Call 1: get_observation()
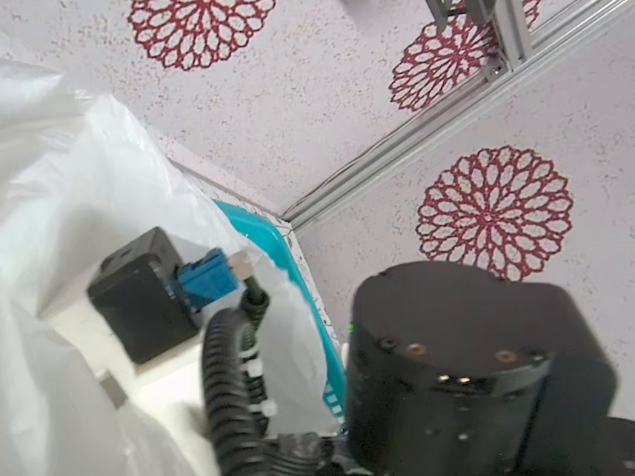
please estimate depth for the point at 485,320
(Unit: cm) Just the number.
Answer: 15.7
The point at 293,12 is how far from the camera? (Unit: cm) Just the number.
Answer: 63.8
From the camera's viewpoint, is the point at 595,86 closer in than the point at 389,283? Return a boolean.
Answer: false
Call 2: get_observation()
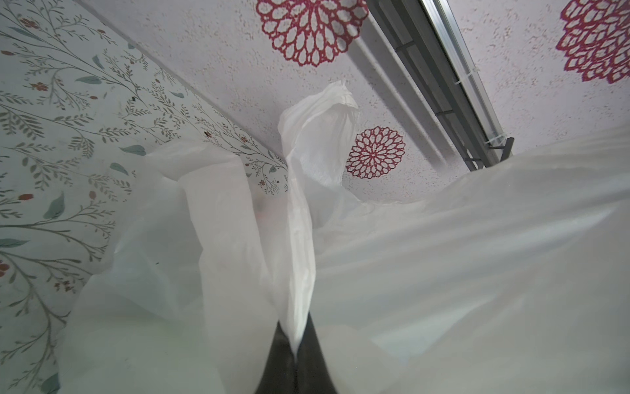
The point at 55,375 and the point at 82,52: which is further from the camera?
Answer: point at 82,52
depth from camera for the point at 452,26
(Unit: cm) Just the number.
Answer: 38.2
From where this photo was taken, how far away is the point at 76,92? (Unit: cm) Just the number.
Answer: 30.3
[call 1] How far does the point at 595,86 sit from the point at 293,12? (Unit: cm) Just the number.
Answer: 46.7
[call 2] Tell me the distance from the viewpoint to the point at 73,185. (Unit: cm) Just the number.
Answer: 25.2
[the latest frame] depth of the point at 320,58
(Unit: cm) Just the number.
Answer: 46.3
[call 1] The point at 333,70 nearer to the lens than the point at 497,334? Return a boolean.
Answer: false
